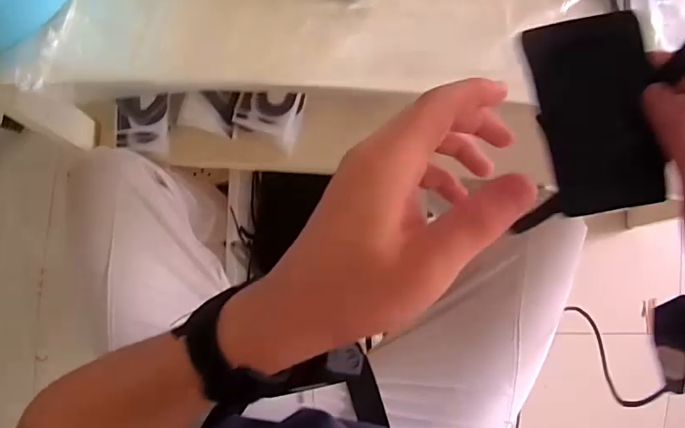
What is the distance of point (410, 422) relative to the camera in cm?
50.6

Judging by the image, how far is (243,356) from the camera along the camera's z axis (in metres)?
0.241

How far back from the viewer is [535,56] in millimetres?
226

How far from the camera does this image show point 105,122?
718 mm

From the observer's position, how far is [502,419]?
1.745ft

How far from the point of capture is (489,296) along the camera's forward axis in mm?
553

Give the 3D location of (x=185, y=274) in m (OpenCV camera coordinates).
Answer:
(-0.172, 0.068, 0.554)

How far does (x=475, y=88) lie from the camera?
241mm

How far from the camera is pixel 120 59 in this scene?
13.36 inches

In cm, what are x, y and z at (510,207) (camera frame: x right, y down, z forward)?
(6.9, -0.2, 20.6)

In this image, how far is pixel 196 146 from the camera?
684 mm

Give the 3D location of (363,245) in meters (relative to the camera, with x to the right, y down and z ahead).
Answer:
(0.009, 0.013, 0.217)
